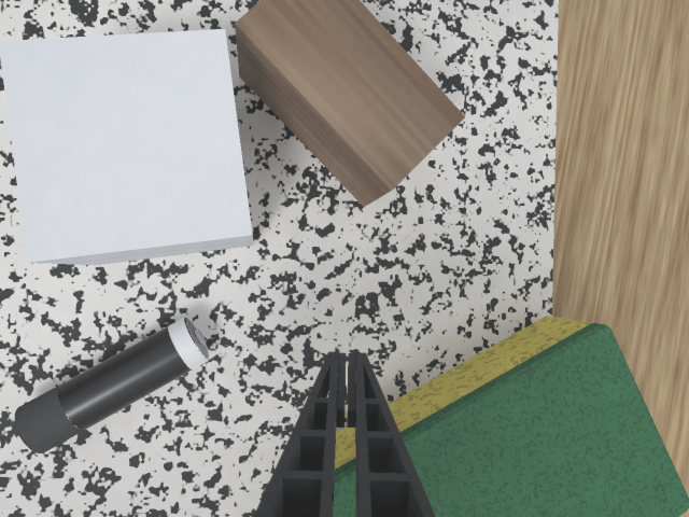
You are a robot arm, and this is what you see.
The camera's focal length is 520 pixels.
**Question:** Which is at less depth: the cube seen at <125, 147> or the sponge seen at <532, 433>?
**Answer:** The cube.

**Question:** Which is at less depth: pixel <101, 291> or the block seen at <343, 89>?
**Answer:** The block seen at <343, 89>.

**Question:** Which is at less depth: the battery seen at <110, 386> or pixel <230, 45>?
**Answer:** The battery seen at <110, 386>.

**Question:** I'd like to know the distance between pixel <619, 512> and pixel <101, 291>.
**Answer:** Approximately 16.0 cm.

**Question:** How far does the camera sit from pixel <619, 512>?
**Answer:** Approximately 14.4 cm.

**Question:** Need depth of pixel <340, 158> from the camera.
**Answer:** Approximately 14.4 cm.

